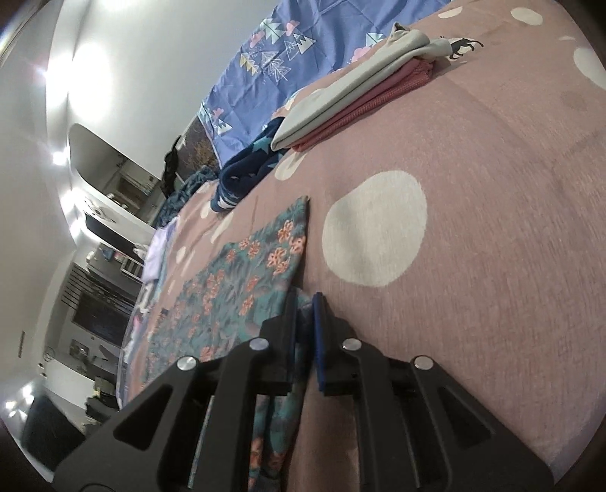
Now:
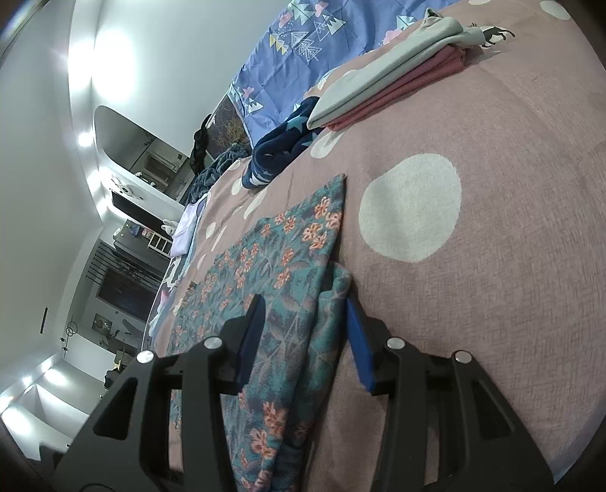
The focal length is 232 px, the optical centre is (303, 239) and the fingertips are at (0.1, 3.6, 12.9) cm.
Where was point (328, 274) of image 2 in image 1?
[290, 300]
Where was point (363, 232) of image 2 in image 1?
[326, 257]
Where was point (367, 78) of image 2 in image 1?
[330, 96]
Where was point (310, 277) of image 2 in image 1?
[272, 303]
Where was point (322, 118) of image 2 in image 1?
[286, 139]
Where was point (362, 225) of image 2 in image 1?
[325, 250]
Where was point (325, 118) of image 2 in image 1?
[288, 139]
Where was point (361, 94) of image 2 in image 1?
[325, 113]
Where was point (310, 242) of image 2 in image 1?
[274, 268]
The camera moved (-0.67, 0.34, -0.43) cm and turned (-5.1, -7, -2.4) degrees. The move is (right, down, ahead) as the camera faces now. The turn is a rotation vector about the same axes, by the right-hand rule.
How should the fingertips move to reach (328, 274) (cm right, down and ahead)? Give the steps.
In image 1: (290, 300)
Lens distortion: small
Corrected for the turn = (290, 300) rotated by (5.1, 7, 2.4) degrees = (316, 278)
Disparity in x = 316 - 328 = -12 px
Pixels from centre = 316 - 303 = 13 px
Depth = (focal length * move right - pixels from centre * move ahead) / disparity = (232 * (-0.67) - 13 * (-0.43)) / (-12) = (-155.44 - (-5.59)) / (-12) = -149.85 / (-12) = 12.5 cm
Right of the camera = (x - centre x) * depth / focal length = (328 - 303) * 12.5 / 232 = 1.3 cm
Down from the camera = (y - centre y) * depth / focal length = (274 - 239) * 12.5 / 232 = 1.9 cm
From the fingertips = (right, down, depth) - fingertips = (1.3, 1.9, 12.5) - (0.1, 3.6, 12.9) = (1.2, -1.7, -0.4) cm
Is that point where the fingertips would close? no
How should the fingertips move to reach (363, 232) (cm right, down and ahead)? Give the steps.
In image 1: (326, 257)
Lens distortion: small
Corrected for the turn = (326, 257) rotated by (5.1, 7, 2.4) degrees = (355, 238)
Disparity in x = 355 - 363 = -8 px, too small to triangulate
Depth ≈ 13.5 cm
Right of the camera = (x - centre x) * depth / focal length = (363 - 303) * 13.5 / 232 = 3.5 cm
Down from the camera = (y - centre y) * depth / focal length = (232 - 239) * 13.5 / 232 = -0.4 cm
From the fingertips = (right, down, depth) - fingertips = (3.5, -0.4, 13.5) - (0.1, 3.6, 12.9) = (3.4, -4.0, 0.6) cm
Is that point where the fingertips would close? no
